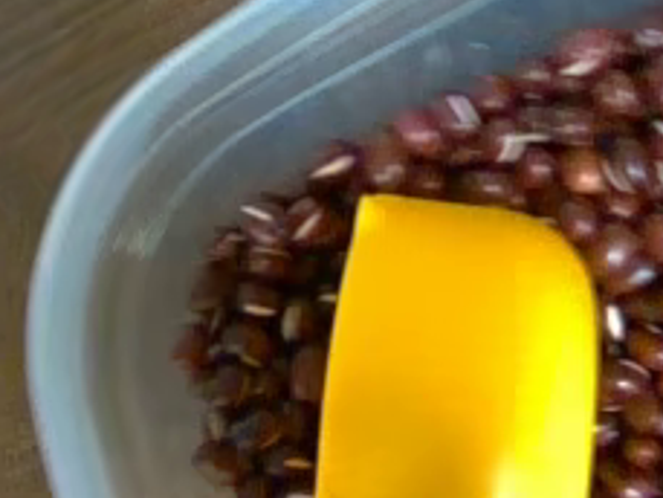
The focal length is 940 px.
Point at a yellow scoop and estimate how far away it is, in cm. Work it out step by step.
Pixel: (455, 441)
Edges: (323, 435), (588, 462)
Size in pixels = √((588 − 323)² + (462 − 435)²) = 266 px
Actual size ≈ 3.2 cm
Distance from the camera = focal length × actual size ÷ size in pixels = 940 × 3.2 ÷ 266 = 11.3 cm
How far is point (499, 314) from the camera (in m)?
0.11
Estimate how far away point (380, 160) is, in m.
0.14
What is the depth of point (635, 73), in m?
0.13
